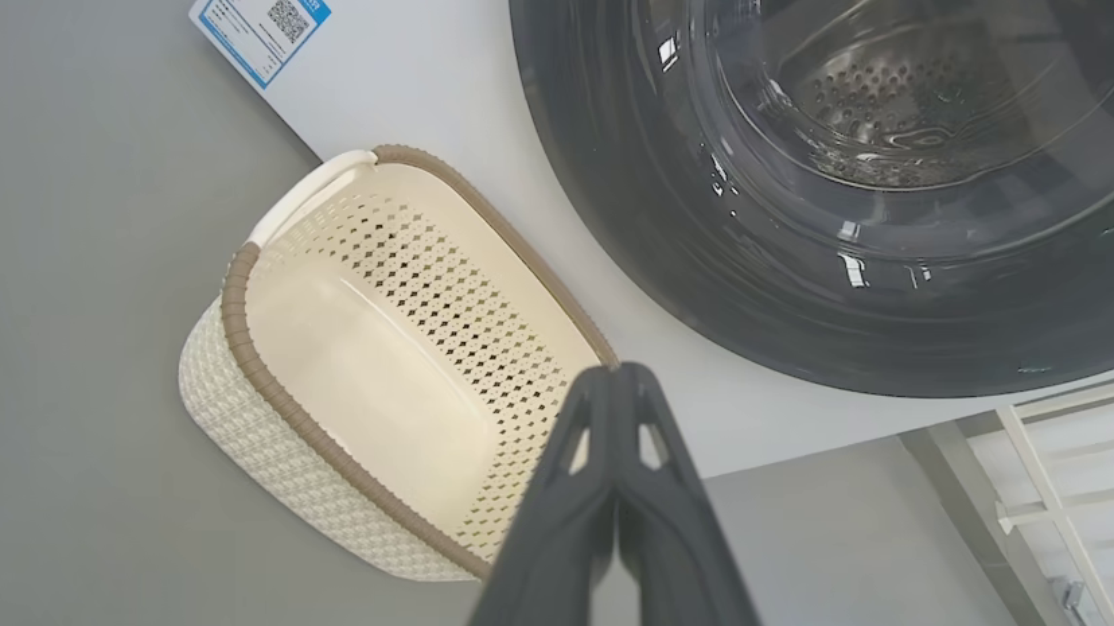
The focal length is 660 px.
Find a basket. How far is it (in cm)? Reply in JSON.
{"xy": [390, 348], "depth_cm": 53.7}
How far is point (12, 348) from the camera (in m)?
0.343
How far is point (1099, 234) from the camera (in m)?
0.382
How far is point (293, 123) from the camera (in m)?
0.505
